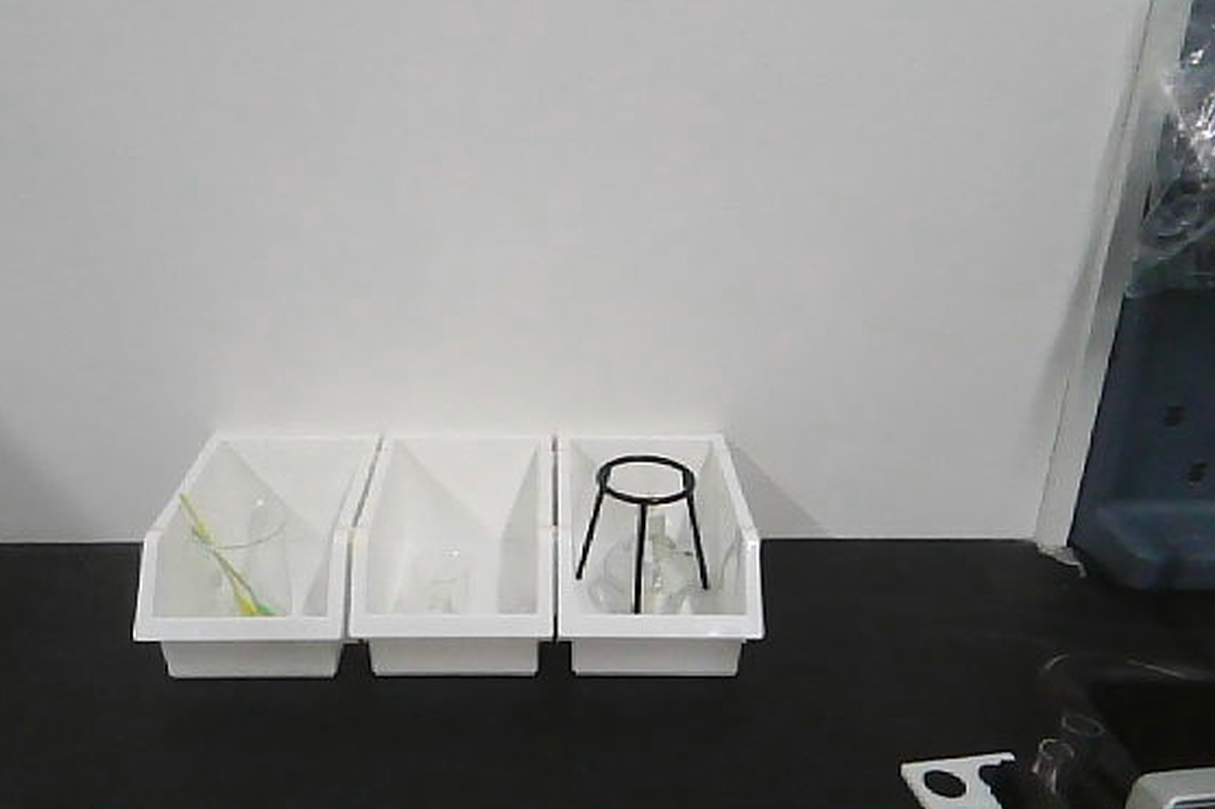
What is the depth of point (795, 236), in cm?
91.7
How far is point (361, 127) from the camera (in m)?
0.878
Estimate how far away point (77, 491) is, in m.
1.019
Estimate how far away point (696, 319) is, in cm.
94.1
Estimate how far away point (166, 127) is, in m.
0.881
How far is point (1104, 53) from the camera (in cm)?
85.9
